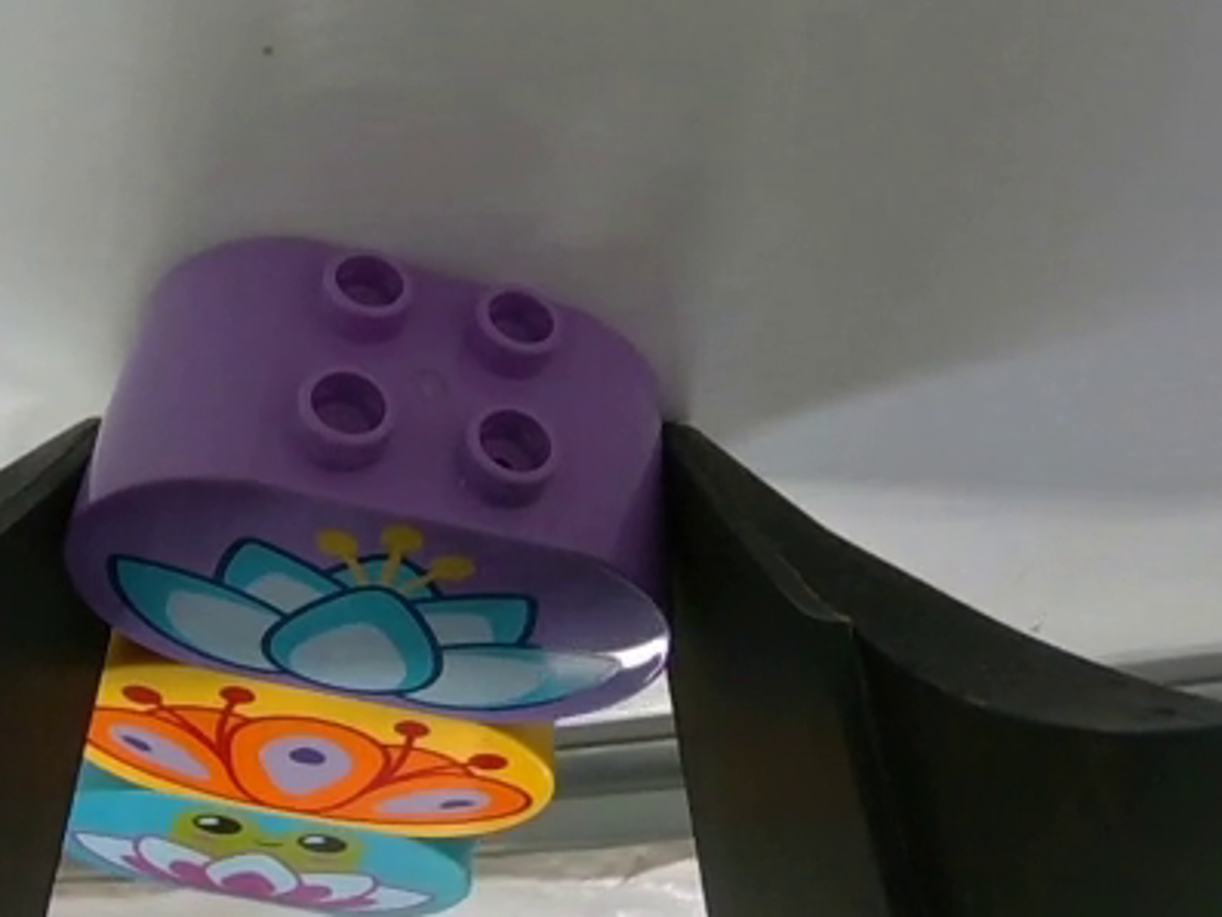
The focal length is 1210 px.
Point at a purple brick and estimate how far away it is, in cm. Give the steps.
Pixel: (377, 478)
Opposite edges: (107, 420), (661, 538)
Apparent span = √((661 - 107)² + (538 - 420)²) = 566 px
Physical span ≈ 5.6 cm
Depth = focal length · physical span / apparent span = 1210 · 5.6 / 566 = 12.0 cm
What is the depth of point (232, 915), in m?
0.27
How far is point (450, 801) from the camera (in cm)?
15.4
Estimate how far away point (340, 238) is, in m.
0.13
